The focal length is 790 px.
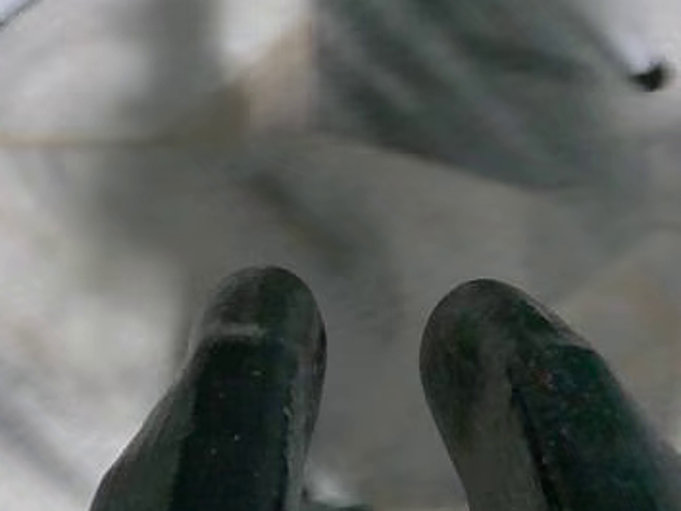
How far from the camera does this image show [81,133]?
63.3 cm

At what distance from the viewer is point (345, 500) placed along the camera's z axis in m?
0.636

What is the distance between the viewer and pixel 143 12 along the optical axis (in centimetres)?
65.0

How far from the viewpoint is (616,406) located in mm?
68

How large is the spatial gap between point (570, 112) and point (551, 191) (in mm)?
83

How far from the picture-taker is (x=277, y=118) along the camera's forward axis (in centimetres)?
66.6

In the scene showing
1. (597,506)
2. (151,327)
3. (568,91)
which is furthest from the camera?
(568,91)

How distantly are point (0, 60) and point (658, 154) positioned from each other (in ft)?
2.004

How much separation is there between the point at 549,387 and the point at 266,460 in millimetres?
26

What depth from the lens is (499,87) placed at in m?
0.737

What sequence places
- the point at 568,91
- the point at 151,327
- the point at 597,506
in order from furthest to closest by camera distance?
the point at 568,91, the point at 151,327, the point at 597,506

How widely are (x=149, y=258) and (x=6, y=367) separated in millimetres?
139

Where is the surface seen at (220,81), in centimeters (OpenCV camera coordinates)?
(-10.3, -14.8, 65.8)

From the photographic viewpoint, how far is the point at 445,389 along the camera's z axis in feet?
0.313

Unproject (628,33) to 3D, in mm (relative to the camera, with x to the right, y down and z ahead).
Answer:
(278, -215, 756)

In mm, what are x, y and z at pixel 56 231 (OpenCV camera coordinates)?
(-230, -19, 621)

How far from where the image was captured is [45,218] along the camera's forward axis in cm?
62.1

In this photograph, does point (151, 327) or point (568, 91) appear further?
point (568, 91)

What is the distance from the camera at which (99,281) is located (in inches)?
24.46

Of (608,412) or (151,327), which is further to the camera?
(151,327)

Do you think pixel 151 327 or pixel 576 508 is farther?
pixel 151 327

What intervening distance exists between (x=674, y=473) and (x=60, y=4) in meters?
0.674
